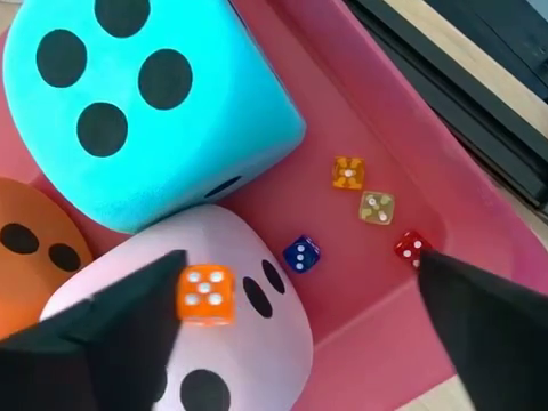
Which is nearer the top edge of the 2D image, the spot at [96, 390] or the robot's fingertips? The robot's fingertips
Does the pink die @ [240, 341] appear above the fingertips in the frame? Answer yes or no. No
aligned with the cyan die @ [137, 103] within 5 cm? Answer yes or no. No
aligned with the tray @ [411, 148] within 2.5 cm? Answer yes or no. No
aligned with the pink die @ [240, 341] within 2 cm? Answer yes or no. No
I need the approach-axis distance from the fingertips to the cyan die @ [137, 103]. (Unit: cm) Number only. 1.8
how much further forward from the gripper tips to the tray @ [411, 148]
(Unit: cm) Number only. 6.7
